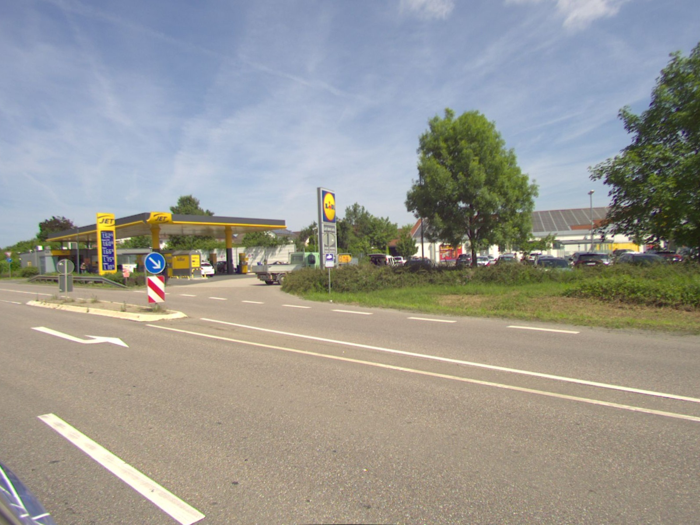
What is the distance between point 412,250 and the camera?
128ft

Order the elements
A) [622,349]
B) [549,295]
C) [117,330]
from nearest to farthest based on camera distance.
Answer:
[622,349], [117,330], [549,295]

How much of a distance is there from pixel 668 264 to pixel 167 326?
18258mm

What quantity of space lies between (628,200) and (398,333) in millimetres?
16960

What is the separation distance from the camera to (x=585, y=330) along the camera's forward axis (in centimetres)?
921

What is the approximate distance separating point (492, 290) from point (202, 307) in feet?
37.2

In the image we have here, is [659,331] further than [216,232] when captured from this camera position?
No

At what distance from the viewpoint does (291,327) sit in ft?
35.8

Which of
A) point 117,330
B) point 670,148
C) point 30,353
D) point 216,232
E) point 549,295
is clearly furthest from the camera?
point 216,232

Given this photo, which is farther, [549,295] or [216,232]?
[216,232]

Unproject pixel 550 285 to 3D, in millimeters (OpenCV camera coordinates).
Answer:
(8074, 877, 17538)

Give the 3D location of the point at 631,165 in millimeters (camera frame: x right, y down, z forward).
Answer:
(11521, -3866, 17776)

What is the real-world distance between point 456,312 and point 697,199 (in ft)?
36.3

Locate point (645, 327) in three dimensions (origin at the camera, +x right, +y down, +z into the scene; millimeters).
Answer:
(6380, 1353, 9391)

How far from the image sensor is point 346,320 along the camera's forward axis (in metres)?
12.1

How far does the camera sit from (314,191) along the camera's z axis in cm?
2700

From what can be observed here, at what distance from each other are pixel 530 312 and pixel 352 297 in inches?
315

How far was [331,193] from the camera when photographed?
92.9ft

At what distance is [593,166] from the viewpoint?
65.1ft

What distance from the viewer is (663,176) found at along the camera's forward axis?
1686 cm

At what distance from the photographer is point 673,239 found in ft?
58.3

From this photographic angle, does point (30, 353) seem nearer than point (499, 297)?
Yes

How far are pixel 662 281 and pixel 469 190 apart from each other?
297 inches
